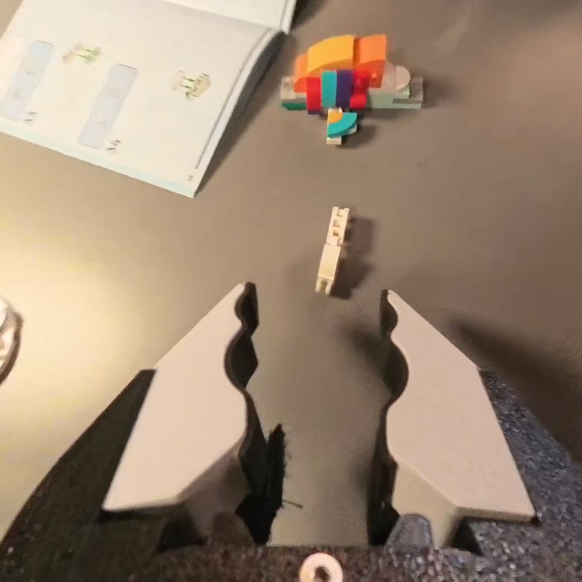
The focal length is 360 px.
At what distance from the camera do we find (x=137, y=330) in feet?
0.619

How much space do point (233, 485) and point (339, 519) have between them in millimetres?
101

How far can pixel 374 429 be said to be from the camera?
153mm

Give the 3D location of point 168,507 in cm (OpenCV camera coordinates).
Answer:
(-2.1, 3.8, 6.0)

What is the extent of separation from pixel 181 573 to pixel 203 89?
0.796 feet

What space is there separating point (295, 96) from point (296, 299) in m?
0.120

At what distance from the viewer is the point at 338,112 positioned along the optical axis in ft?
0.683

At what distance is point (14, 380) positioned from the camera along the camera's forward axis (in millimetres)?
188

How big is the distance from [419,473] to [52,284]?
213 mm

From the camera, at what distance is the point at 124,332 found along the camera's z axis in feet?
0.621

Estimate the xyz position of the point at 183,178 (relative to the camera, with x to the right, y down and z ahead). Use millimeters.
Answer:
(-59, -62, 217)

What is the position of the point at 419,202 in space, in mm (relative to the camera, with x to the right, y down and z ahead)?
(70, -45, 191)

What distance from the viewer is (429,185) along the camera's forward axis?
0.194 m

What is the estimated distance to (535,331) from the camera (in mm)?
157

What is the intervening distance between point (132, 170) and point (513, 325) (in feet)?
0.734

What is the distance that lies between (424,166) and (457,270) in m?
0.063

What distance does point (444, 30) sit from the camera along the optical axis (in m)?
0.232

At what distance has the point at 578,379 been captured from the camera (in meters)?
0.146
